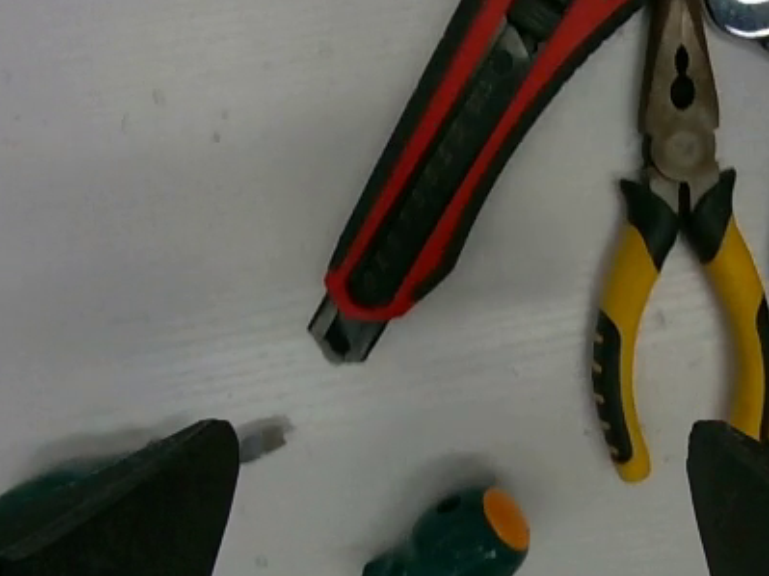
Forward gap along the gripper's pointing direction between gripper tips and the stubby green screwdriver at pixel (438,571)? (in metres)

Something like 0.013 m.

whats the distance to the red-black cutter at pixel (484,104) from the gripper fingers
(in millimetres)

roughly 97 mm

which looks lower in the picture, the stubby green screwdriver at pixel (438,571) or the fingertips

The stubby green screwdriver at pixel (438,571) is lower in the picture.

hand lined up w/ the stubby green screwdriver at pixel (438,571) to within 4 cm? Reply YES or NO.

NO.

